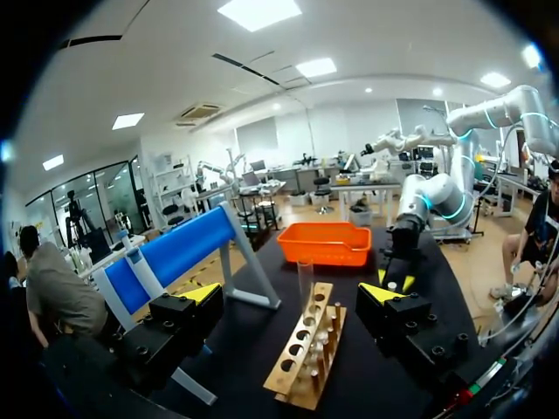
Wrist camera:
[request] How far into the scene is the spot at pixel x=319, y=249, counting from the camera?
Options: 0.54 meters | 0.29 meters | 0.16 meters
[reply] 0.54 meters
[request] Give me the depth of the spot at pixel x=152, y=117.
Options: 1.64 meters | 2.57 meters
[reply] 2.57 meters
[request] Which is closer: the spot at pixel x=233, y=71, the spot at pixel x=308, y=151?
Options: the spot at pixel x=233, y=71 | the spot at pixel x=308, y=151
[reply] the spot at pixel x=233, y=71
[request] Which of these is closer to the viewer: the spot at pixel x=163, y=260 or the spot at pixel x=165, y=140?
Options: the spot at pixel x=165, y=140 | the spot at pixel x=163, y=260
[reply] the spot at pixel x=163, y=260
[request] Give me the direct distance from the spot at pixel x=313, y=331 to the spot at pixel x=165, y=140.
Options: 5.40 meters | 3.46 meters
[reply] 5.40 meters
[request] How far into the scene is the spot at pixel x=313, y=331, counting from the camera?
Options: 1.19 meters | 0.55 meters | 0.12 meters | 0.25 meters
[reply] 0.25 meters
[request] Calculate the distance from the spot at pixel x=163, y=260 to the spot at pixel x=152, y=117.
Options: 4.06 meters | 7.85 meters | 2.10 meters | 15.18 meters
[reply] 4.06 meters
